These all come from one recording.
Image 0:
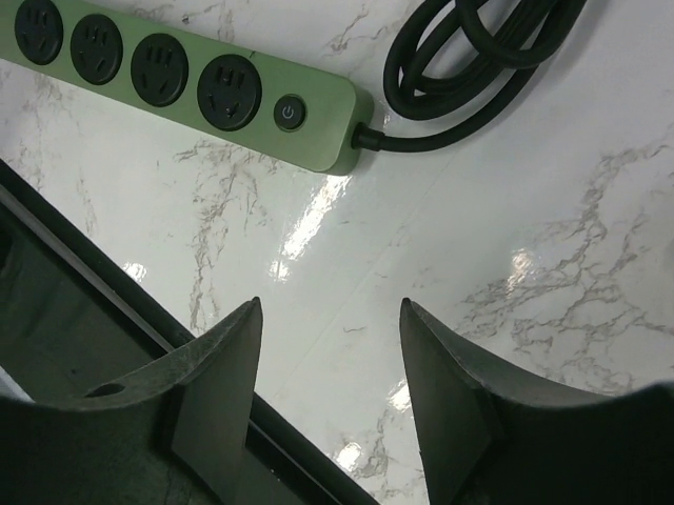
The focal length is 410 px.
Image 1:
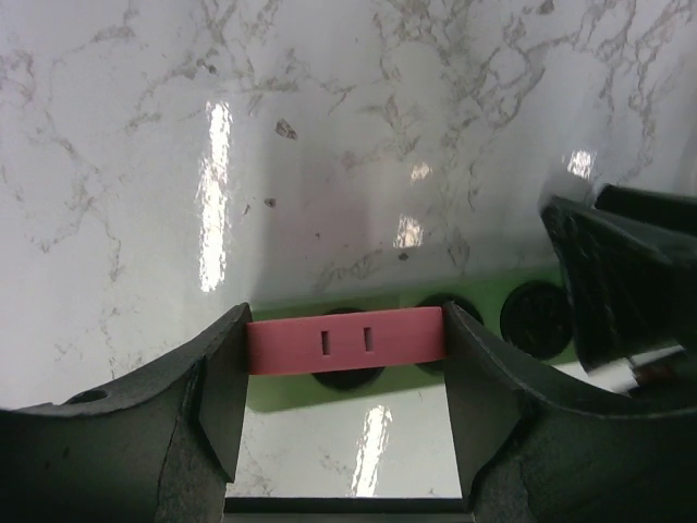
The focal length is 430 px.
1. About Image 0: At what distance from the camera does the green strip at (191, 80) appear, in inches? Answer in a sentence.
It's roughly 8.3 in from the lens.
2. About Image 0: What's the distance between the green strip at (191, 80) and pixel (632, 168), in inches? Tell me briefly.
approx 8.4 in
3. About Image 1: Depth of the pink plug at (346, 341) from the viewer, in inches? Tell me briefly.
4.9 in, roughly.
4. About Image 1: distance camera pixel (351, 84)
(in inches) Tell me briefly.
About 7.4 in.
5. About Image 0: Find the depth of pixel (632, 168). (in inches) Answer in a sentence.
The camera is 7.0 in from pixel (632, 168).
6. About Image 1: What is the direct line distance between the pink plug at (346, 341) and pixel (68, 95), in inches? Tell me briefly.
~6.2 in
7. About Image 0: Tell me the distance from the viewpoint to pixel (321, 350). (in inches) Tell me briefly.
Around 9.6 in.
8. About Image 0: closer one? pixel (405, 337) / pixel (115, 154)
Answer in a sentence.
That would be pixel (405, 337).
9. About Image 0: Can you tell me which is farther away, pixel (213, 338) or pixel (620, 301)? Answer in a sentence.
That would be pixel (620, 301).
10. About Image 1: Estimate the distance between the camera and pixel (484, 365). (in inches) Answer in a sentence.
It's 3.8 in away.
